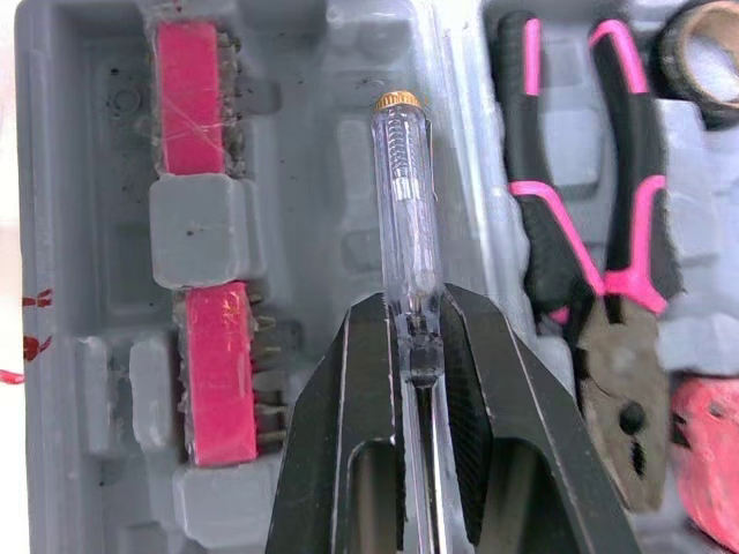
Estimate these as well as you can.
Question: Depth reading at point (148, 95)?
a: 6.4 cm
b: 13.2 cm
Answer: b

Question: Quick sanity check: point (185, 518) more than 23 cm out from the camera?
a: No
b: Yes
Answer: a

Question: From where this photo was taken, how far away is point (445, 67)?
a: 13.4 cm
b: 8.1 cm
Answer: a

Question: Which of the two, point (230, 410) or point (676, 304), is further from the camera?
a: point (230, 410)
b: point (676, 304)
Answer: b

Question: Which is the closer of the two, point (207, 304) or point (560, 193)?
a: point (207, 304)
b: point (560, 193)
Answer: a

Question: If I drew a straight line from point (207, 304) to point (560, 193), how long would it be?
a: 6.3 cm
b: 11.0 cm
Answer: b

